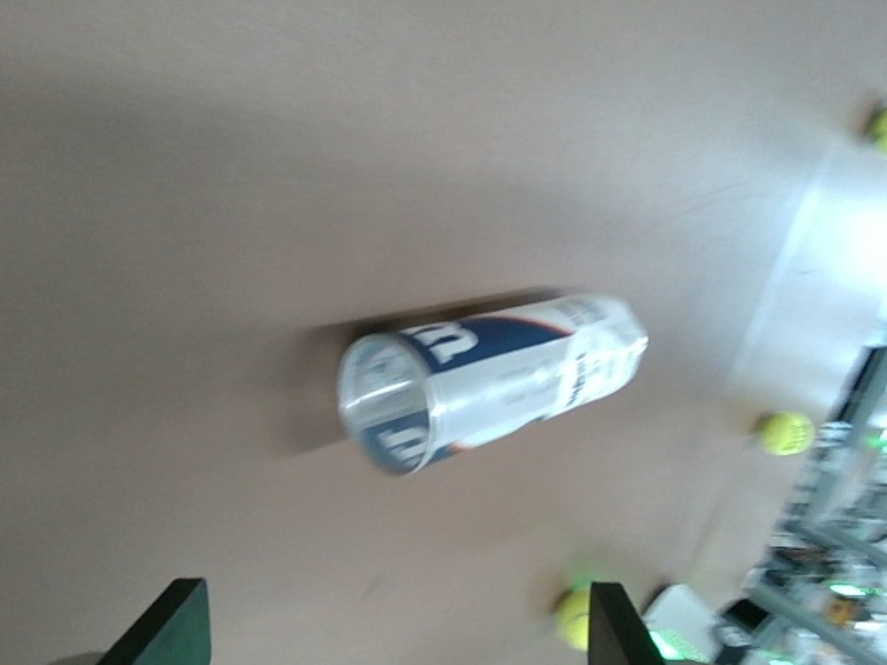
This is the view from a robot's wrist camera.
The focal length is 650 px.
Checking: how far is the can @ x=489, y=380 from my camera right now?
Approximately 34.3 cm.
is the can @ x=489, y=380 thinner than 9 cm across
Yes.
